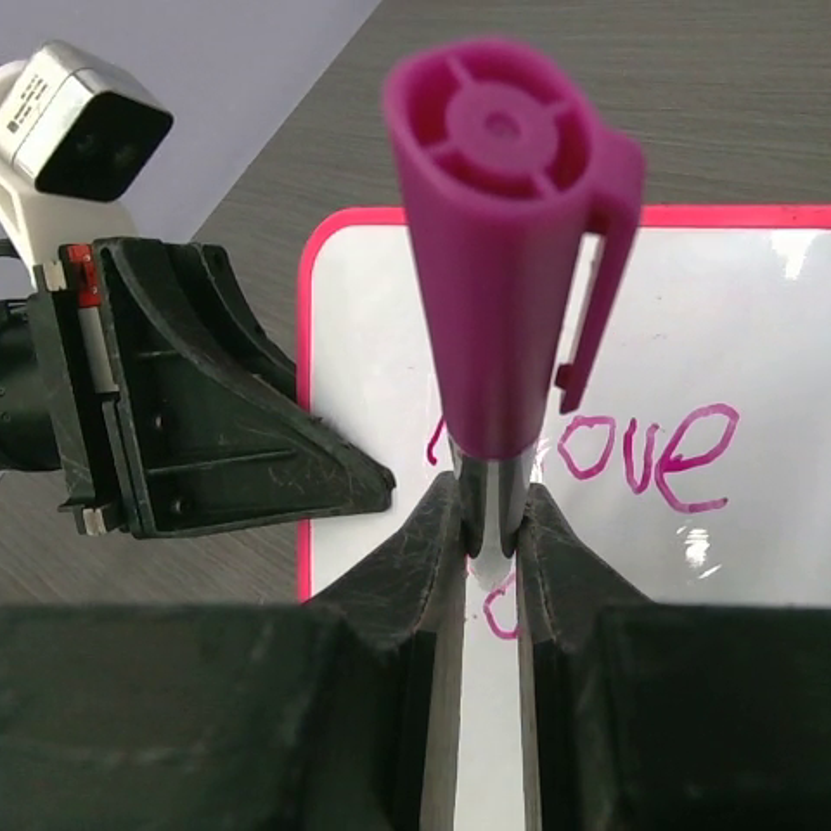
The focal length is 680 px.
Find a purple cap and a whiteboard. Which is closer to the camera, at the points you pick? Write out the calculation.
Purple cap: at (511, 165), depth ≈ 3.9 cm
Whiteboard: at (816, 423), depth ≈ 16.8 cm
Depths: 3.9 < 16.8
Closer to the camera: purple cap
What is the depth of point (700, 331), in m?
0.18
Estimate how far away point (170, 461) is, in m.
0.23
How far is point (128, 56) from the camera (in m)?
0.57
